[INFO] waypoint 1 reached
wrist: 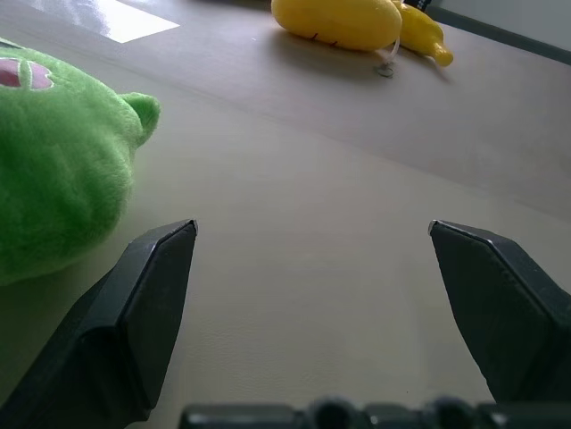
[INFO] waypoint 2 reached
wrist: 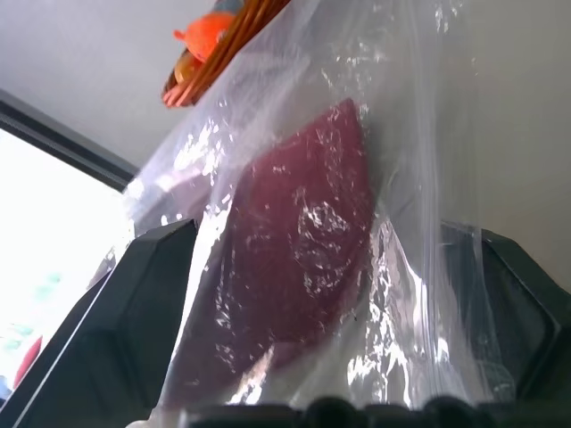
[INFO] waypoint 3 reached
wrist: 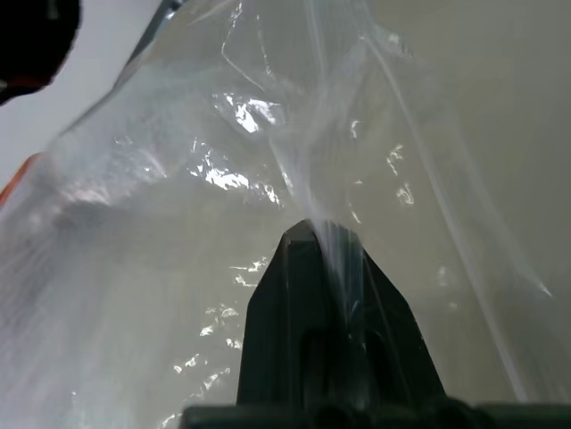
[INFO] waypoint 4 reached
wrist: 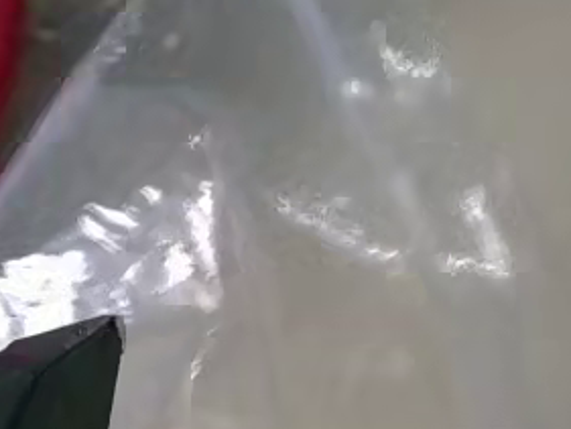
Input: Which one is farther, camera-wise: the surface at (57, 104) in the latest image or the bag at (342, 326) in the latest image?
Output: the surface at (57, 104) in the latest image
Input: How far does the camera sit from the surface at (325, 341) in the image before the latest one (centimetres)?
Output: approx. 6.2 cm
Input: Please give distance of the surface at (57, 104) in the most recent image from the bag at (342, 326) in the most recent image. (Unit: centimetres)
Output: approx. 10.8 cm
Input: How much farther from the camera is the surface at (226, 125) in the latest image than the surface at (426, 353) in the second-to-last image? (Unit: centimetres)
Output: 11.0 cm
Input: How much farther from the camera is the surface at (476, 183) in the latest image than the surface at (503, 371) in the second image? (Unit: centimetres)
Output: 6.8 cm
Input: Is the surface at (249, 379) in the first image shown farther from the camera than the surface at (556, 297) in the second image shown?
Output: yep
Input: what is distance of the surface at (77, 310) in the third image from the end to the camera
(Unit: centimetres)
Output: approx. 6.5 cm
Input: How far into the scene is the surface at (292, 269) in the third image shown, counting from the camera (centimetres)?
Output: approx. 7.2 cm
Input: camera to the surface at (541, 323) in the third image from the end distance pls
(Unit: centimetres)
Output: approx. 6.7 cm
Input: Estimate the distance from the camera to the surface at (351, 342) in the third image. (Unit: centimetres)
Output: approx. 6.2 cm
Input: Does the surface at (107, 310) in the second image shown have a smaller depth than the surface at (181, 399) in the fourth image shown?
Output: yep
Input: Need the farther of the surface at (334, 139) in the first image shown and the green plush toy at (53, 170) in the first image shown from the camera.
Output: the surface at (334, 139) in the first image shown
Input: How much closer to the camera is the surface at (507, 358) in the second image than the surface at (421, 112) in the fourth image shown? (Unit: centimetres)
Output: 8.5 cm
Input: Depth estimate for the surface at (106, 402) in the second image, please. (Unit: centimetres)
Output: approx. 6.4 cm
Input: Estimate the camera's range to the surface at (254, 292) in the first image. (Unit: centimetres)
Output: approx. 12.5 cm
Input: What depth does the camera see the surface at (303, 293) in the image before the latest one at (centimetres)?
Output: approx. 6.7 cm
